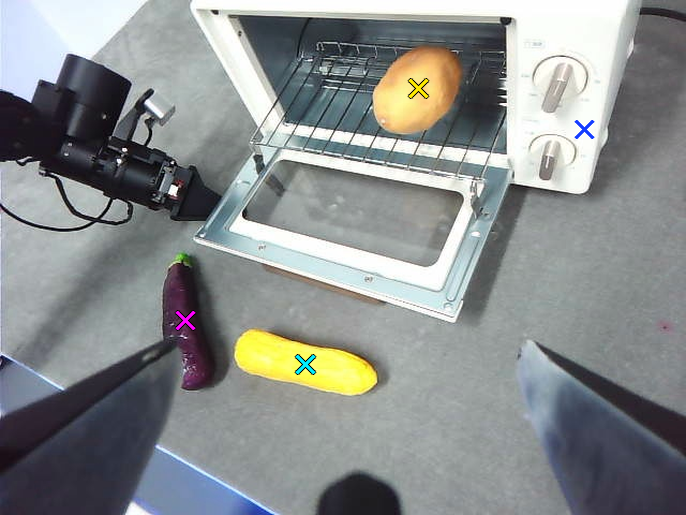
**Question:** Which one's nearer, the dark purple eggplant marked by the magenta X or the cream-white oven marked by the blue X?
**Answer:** cream-white oven

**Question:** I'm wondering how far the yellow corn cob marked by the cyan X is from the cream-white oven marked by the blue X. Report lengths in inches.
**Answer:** 11.6

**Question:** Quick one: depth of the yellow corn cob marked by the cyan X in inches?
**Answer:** 16.3

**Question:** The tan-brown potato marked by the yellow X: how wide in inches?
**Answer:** 2.5

